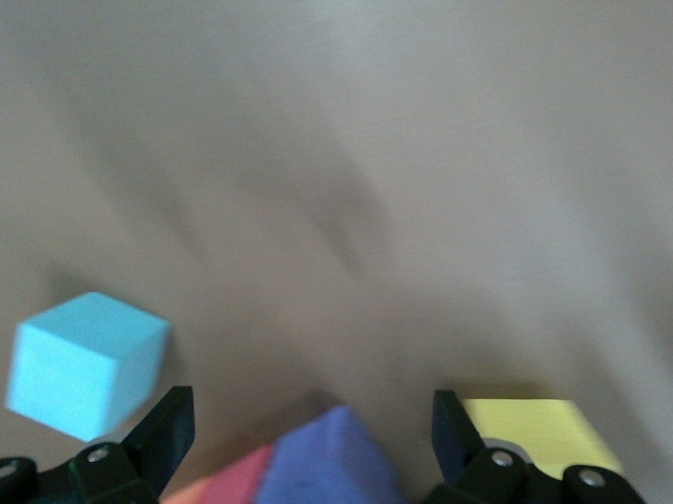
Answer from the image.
(1) The arm sets a ruler down so it separates the yellow block at x=550, y=427 from the blue block at x=87, y=354. Which side of the ruler is the blue block at x=87, y=354 on in the image, left or right?
1) left 2) right
Solution: 1)
(2) If a vertical crop line were drawn between the yellow block at x=550, y=427 and the blue block at x=87, y=354, which side, right or left, should you keep to retain the yellow block at x=550, y=427?
1) right 2) left
Solution: 1)
